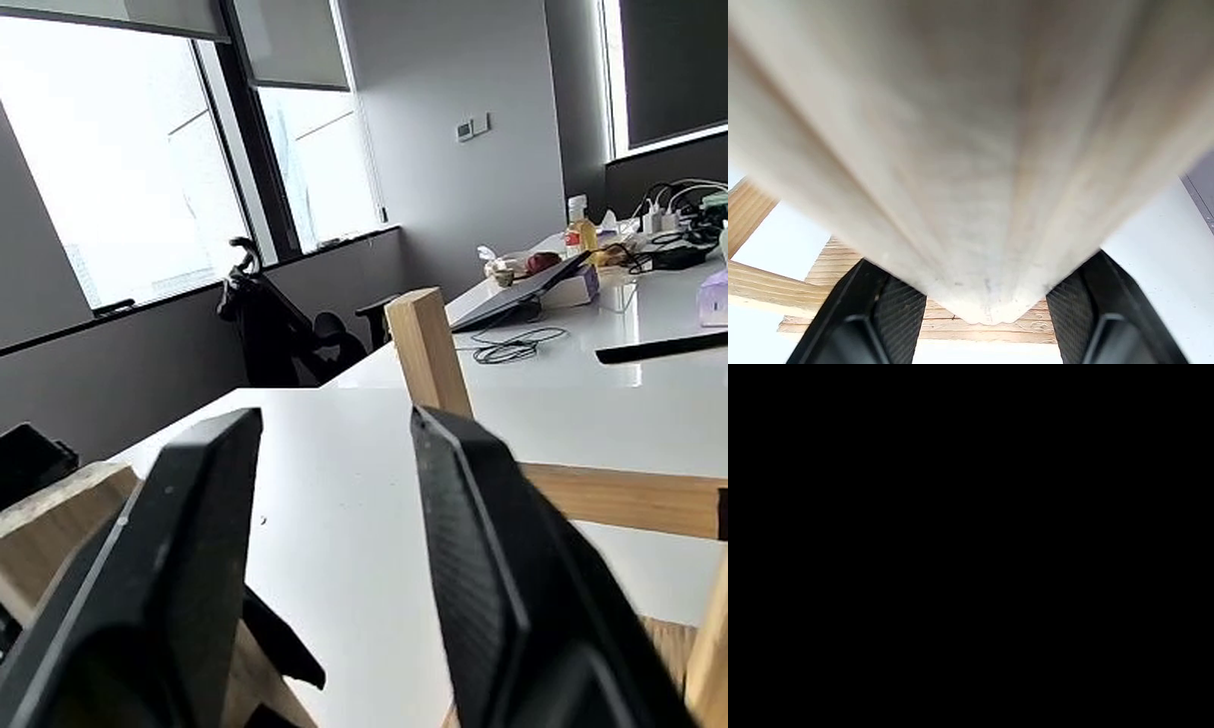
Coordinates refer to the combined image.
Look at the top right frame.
Query: From this vantage point, how far off is the spot at pixel <906, 95>?
Result: Its depth is about 3.7 centimeters.
Query: From this vantage point, how far off is the leg at <971, 151>?
Result: Its depth is about 4.2 centimeters.
Query: From this vantage point, how far off is the spot at pixel <874, 276>?
Result: Its depth is about 6.1 centimeters.
Query: From this vantage point, how far off is the spot at pixel <911, 150>?
Result: Its depth is about 4.2 centimeters.
